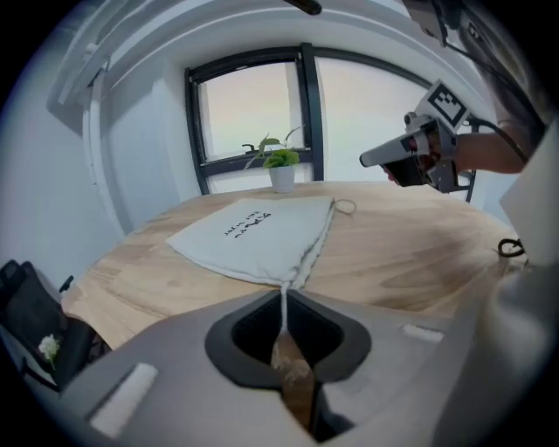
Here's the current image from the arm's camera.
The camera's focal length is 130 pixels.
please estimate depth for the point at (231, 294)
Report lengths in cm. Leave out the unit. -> 12.5
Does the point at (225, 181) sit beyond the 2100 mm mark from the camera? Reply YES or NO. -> NO
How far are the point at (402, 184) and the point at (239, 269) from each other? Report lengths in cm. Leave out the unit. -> 29.1
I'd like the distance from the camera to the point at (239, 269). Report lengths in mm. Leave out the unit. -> 150
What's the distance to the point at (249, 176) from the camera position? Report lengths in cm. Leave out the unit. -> 97.2
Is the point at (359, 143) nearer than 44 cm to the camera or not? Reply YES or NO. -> NO
